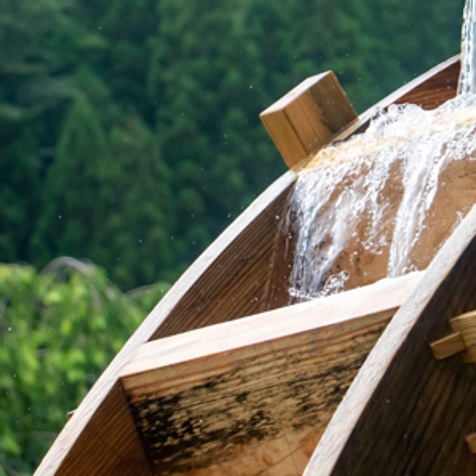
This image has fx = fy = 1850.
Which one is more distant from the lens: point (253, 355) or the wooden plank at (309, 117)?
the wooden plank at (309, 117)
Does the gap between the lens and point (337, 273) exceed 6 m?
no
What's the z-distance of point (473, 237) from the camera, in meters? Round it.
roughly 2.50 m
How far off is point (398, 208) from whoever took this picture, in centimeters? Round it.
roughly 308 cm
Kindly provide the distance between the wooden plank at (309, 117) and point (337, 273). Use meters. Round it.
roughly 0.34 m
